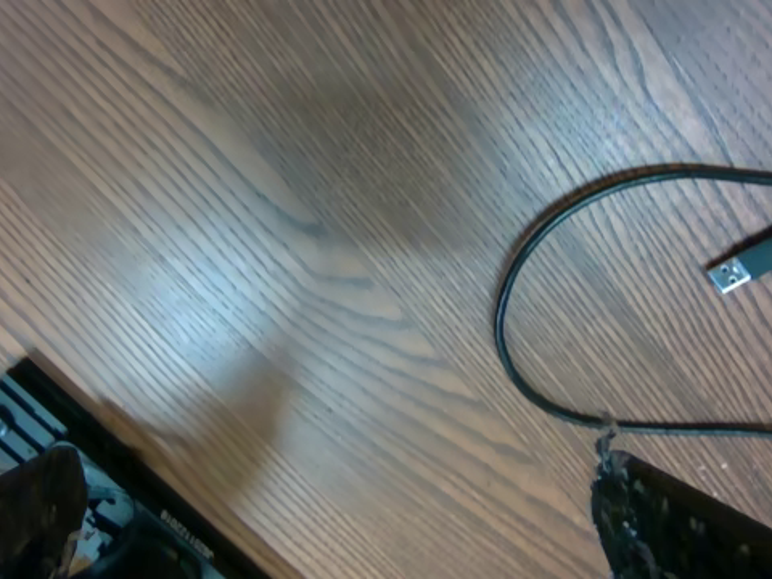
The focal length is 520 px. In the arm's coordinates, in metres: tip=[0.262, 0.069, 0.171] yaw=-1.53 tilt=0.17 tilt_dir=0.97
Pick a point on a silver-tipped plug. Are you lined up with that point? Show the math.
Silver-tipped plug: pixel (735, 275)
Spot straight below the gripper: (389, 235)
Gap right in the picture ≈ 0.159 m
Gap up in the picture ≈ -0.009 m
Picture right, in the arm's axes = (cos(yaw), sin(yaw)) = (cos(-1.53), sin(-1.53)) = (0.041, -0.999)
Picture up, in the arm's axes = (-sin(yaw), cos(yaw)) = (0.999, 0.041)
Move = gap right · picture right + gap up · picture up = 0.159 · (0.041, -0.999) + (-0.009) · (0.999, 0.041) = (-0.002, -0.159) m
Goal = tip + move = (0.262, 0.069) + (-0.002, -0.159) = (0.260, -0.090) m
Distance to move = √((-0.002)² + (-0.159)²) = 0.159 m
Lined up (within 0.02 m)? 0.159 ≥ 0.02, so no
